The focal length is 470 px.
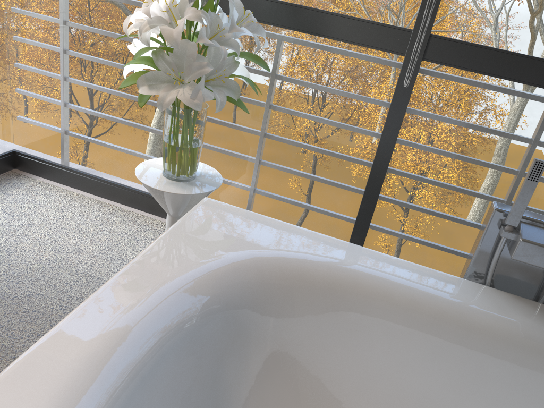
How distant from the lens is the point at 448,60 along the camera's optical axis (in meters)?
1.68

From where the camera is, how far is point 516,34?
3020 mm

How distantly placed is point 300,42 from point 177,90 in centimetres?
408

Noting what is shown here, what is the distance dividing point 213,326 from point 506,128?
44.0 ft

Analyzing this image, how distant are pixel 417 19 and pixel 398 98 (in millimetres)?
278

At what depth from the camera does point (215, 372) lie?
114 cm

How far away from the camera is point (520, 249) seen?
124 centimetres

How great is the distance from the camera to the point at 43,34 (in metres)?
35.9

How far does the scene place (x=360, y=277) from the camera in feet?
4.15

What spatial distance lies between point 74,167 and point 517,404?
6.47 meters

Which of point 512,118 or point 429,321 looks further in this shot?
point 512,118

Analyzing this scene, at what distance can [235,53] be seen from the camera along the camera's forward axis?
149 centimetres

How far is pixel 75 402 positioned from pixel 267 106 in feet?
16.4

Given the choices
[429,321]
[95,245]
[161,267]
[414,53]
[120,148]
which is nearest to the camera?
[161,267]

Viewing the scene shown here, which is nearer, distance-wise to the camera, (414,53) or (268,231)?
(268,231)

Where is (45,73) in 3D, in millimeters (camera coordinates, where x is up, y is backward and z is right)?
(1739, -6516, -3127)

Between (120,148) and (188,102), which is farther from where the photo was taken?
(120,148)

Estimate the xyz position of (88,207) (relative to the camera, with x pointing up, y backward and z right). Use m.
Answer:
(-0.04, -2.28, -0.89)

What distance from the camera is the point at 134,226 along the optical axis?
2.21 metres

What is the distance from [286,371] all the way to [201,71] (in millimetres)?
853

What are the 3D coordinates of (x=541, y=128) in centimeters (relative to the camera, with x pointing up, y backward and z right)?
(66, -441, 252)

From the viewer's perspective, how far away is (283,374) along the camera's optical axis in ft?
4.07

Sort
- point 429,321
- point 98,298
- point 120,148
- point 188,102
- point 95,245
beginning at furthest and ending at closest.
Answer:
point 120,148 → point 95,245 → point 188,102 → point 429,321 → point 98,298
